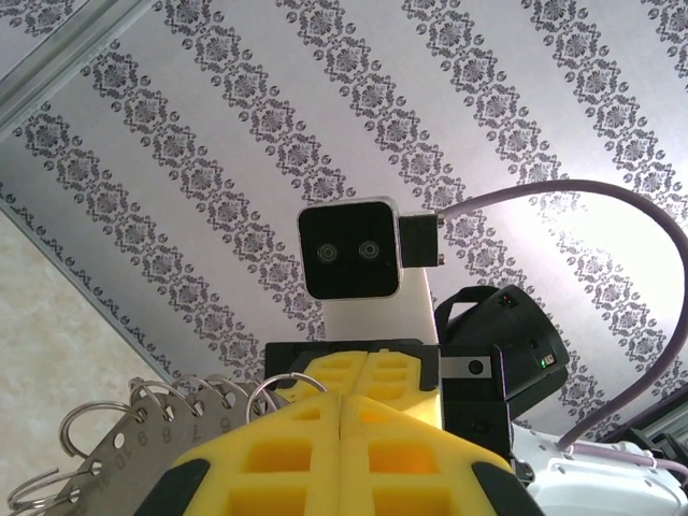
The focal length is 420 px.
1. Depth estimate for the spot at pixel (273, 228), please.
63.8 centimeters
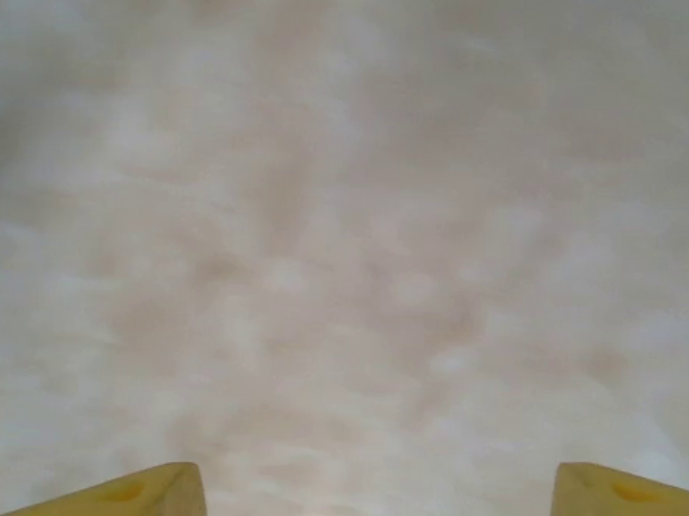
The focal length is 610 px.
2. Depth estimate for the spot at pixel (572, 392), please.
20.0 centimeters
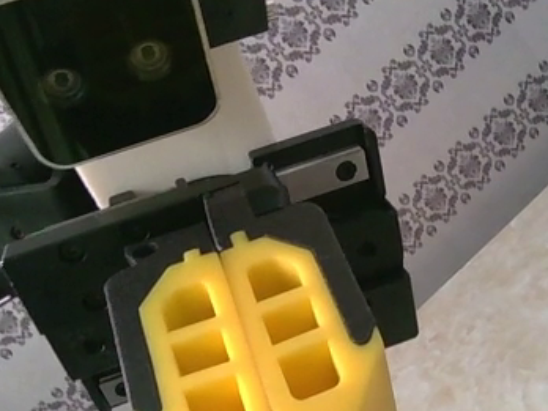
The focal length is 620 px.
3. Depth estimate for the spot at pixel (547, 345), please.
54.7 centimeters
